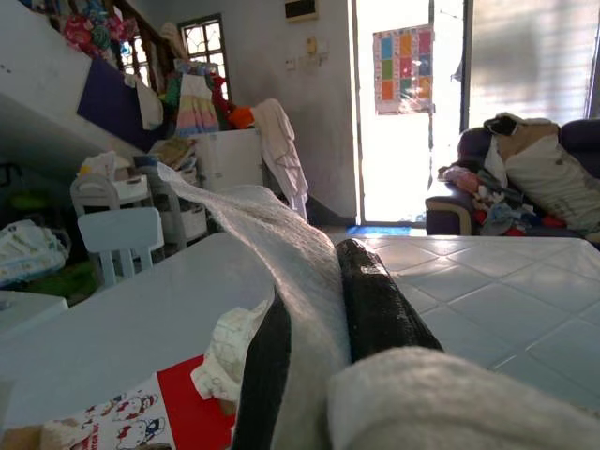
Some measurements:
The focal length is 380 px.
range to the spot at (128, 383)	36.4 cm
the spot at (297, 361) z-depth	6.8 cm
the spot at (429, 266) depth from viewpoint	59.3 cm
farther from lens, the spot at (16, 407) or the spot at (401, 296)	the spot at (16, 407)
